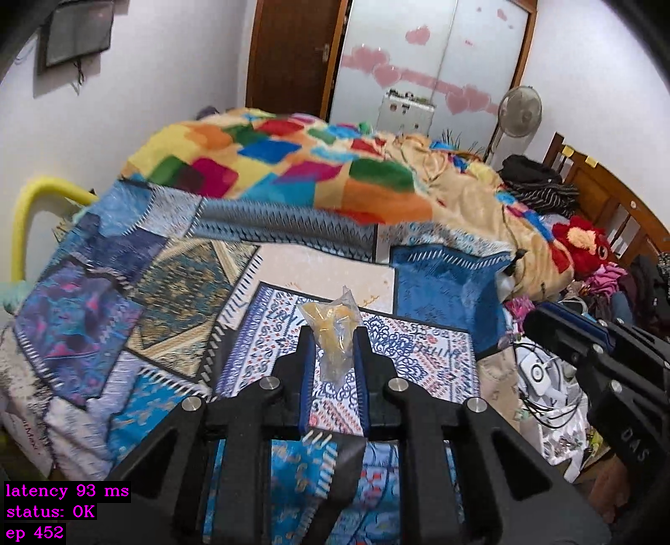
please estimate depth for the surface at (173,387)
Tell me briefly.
The surface at (173,387) sits 9.0 inches from the camera.
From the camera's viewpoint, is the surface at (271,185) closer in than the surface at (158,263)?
no
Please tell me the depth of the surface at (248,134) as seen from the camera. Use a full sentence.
Seen from the camera, the surface at (248,134) lies at a depth of 27.2 inches.
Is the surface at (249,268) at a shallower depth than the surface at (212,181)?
yes
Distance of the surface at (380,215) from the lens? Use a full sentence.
In camera coordinates, the surface at (380,215) has a depth of 18.7 inches.
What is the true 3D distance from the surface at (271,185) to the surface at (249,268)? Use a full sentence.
The vector from the surface at (271,185) to the surface at (249,268) has a length of 8.8 inches.
